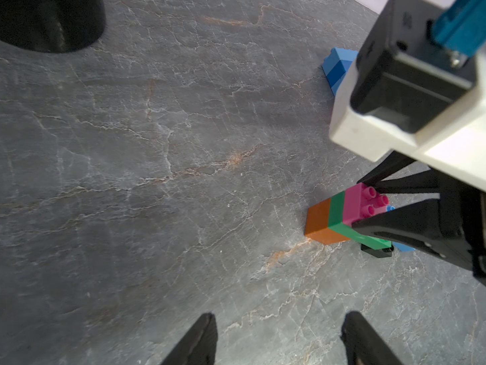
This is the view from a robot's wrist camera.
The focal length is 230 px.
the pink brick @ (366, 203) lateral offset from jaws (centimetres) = right: 7.4
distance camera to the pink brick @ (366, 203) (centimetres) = 18.6
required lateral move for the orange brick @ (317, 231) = right
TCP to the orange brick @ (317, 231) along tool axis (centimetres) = 12.5
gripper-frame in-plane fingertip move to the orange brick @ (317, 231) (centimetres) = right: 4.1, then down: 4.3
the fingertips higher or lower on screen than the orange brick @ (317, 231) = lower
